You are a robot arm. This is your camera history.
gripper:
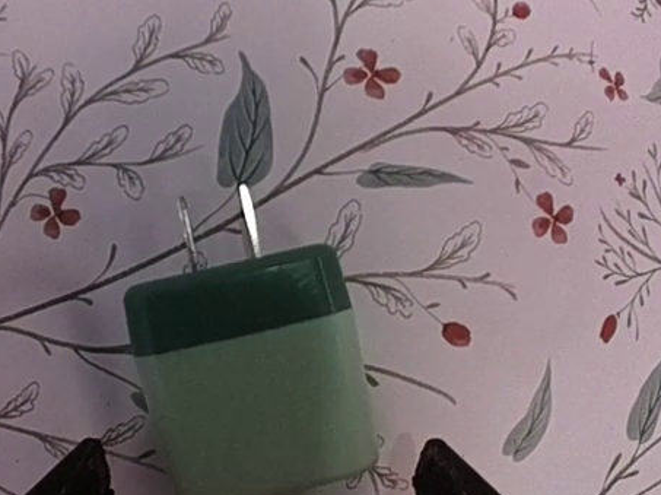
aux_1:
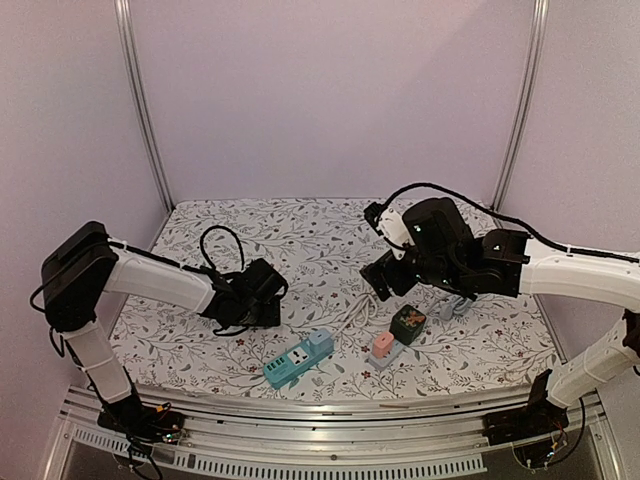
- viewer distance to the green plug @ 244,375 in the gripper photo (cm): 8.3
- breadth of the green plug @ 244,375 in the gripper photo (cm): 3.9
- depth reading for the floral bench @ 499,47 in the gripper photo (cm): 12.7
